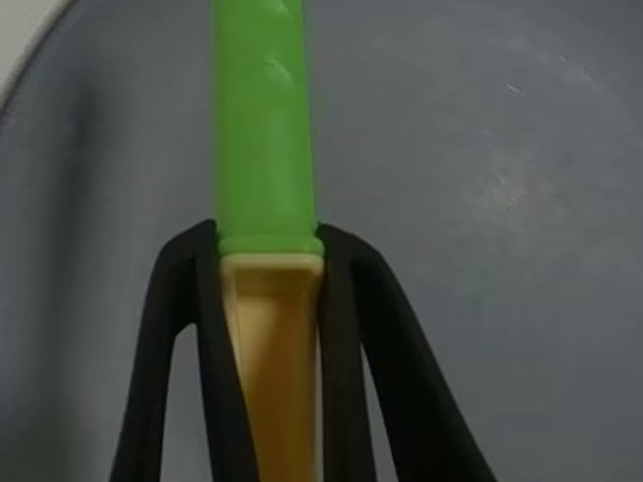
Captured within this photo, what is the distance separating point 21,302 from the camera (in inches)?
7.76

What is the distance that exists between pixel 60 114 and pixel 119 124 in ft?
0.05

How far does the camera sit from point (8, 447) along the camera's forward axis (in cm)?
18.9

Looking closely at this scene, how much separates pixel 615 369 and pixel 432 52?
90 mm

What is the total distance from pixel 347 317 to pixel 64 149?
0.12 m

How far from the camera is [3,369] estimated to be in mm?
192

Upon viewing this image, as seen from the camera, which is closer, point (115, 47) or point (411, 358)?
point (411, 358)

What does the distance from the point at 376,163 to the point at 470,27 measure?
4.2cm

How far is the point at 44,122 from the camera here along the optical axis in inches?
7.93

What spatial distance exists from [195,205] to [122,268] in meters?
0.02

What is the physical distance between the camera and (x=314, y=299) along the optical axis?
0.381 feet

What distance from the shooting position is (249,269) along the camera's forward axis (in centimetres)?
11.4

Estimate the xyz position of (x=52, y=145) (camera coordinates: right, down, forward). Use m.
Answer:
(-0.064, -0.023, 0.203)

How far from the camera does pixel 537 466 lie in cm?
22.2

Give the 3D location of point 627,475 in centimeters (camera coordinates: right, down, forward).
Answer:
(7.3, 5.7, 22.4)

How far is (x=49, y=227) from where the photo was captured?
0.664 ft

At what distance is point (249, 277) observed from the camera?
0.376 ft

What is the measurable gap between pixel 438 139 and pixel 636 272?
59mm

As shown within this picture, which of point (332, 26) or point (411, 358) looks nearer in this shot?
point (411, 358)

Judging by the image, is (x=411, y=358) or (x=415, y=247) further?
(x=415, y=247)

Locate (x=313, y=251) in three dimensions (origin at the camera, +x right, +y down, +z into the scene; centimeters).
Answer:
(-0.2, 0.1, 11.6)
